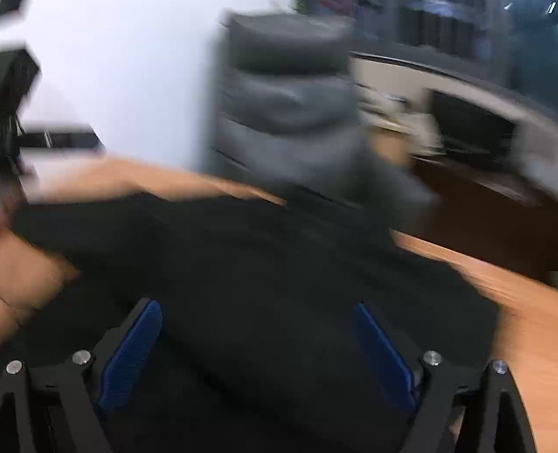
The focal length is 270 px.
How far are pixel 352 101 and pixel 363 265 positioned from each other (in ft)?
2.662

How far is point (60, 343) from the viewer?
217mm

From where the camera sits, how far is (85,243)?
1.177 ft

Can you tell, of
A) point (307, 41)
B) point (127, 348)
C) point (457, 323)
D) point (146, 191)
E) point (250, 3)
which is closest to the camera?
point (127, 348)

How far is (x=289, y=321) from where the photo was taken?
27.0cm

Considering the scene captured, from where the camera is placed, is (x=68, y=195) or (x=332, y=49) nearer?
(x=68, y=195)

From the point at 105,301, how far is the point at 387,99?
1.272 m

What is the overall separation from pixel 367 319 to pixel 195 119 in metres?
1.058

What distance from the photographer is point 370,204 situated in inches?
37.86

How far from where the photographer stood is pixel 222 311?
27.9 cm

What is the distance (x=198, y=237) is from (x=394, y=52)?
5.079 ft

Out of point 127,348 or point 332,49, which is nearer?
point 127,348

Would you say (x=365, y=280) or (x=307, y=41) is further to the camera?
(x=307, y=41)

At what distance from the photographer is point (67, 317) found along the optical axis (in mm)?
249

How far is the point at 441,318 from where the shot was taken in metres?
0.258

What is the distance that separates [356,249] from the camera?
0.347 metres

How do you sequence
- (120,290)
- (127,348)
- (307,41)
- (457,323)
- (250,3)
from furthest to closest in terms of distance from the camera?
1. (250,3)
2. (307,41)
3. (120,290)
4. (457,323)
5. (127,348)

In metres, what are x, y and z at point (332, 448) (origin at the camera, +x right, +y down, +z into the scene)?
(0.050, 0.183, 0.163)

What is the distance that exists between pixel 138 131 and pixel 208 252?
668 millimetres

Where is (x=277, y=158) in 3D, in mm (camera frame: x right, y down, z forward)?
(-3, -246, 954)

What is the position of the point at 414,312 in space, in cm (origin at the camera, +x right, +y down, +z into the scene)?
(15.6, 9.7, 26.8)

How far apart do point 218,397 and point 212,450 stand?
5.3cm

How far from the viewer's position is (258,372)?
0.737 feet
